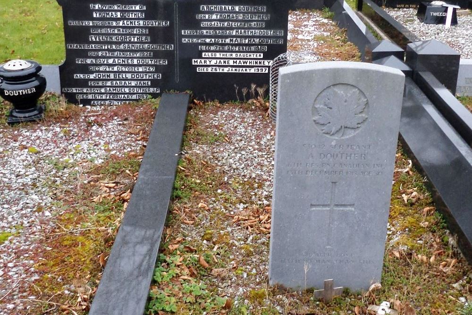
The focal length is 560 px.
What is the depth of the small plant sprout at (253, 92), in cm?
803.1
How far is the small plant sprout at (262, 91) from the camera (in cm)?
799.6
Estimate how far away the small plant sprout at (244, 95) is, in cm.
802.3
